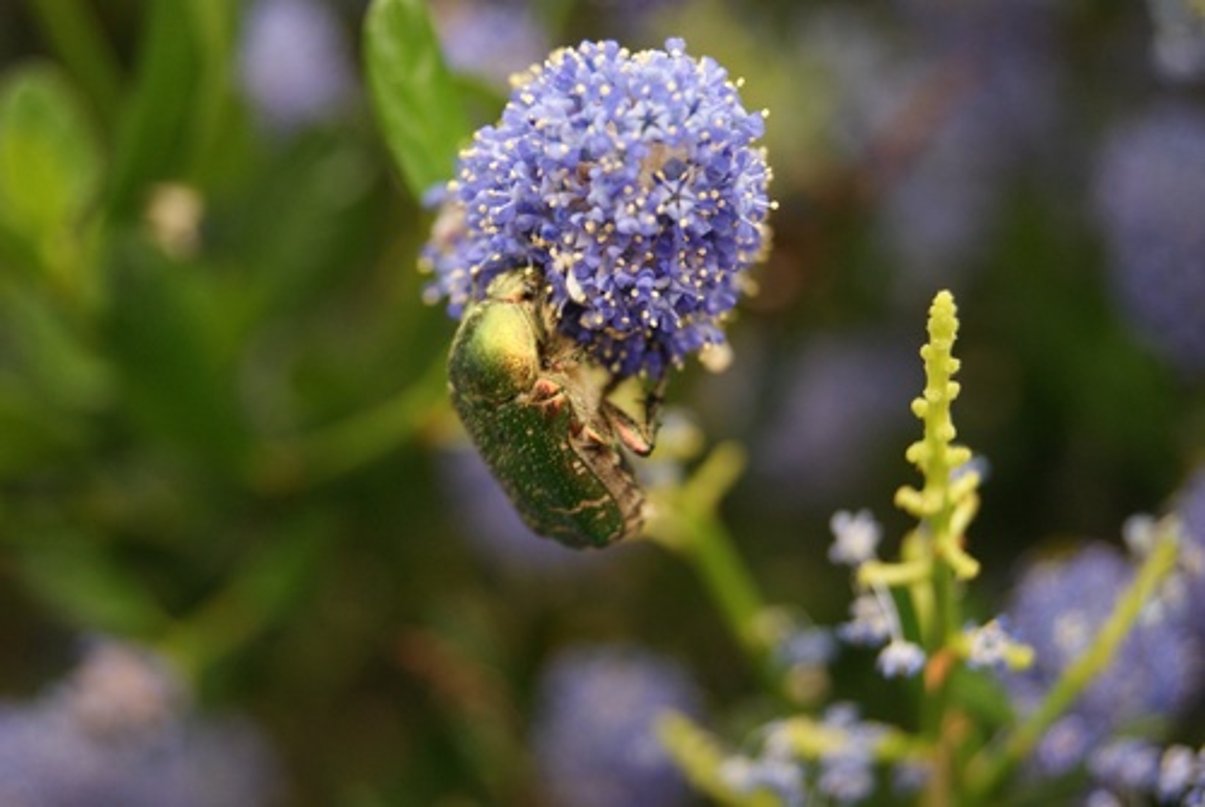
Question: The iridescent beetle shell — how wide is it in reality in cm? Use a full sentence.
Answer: The real-world width of the iridescent beetle shell is close to 0.9 cm.

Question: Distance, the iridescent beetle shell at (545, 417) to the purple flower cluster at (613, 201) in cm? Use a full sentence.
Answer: Between the iridescent beetle shell at (545, 417) and the purple flower cluster at (613, 201), the distance is 1.3 cm.

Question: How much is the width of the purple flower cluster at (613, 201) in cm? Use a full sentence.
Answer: A grasp on the purple flower cluster at (613, 201) requires a jaw opening of about 2.0 cm.

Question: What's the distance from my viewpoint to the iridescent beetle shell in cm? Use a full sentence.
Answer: The camera sees the iridescent beetle shell at a depth of 15.1 cm.

